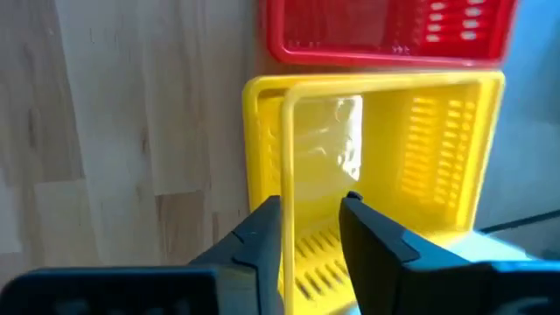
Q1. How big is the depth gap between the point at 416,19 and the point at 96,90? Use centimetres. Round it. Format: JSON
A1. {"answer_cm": 7}

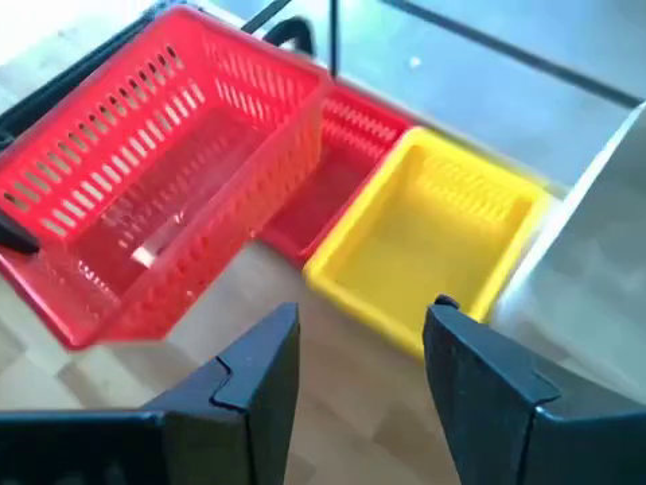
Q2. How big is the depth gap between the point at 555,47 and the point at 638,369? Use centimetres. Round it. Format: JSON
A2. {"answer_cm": 124}

